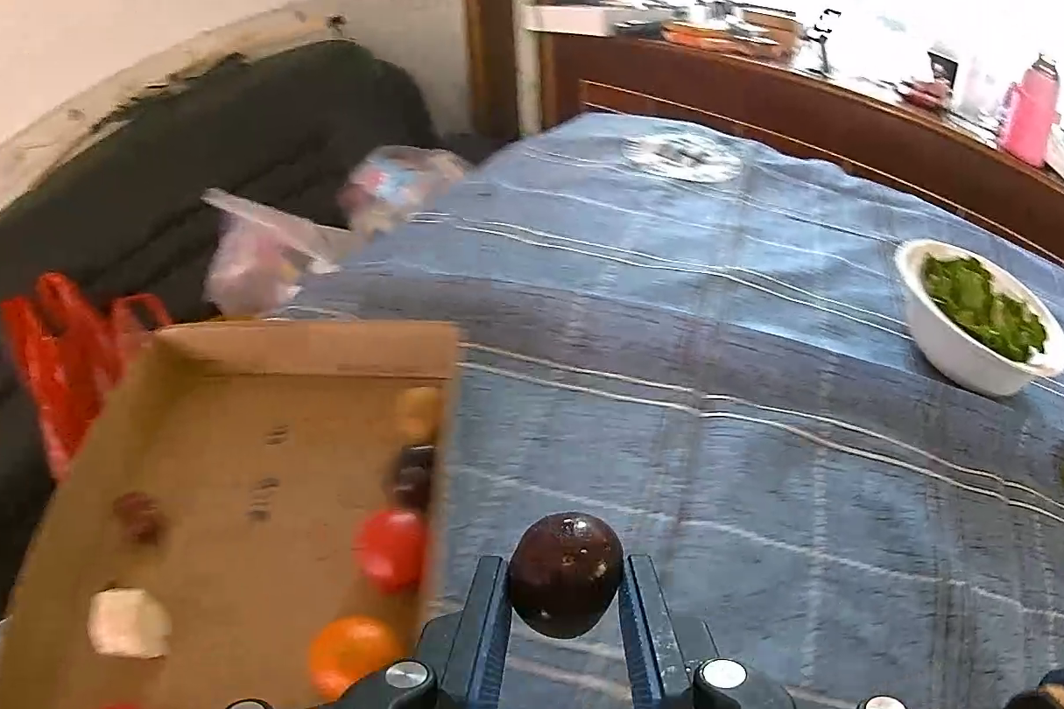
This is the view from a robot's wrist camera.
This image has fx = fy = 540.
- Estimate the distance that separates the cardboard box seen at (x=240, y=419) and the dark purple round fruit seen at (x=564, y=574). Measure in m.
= 0.25
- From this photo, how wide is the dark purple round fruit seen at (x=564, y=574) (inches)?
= 1
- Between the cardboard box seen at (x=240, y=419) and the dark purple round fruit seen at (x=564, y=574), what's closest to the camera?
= dark purple round fruit
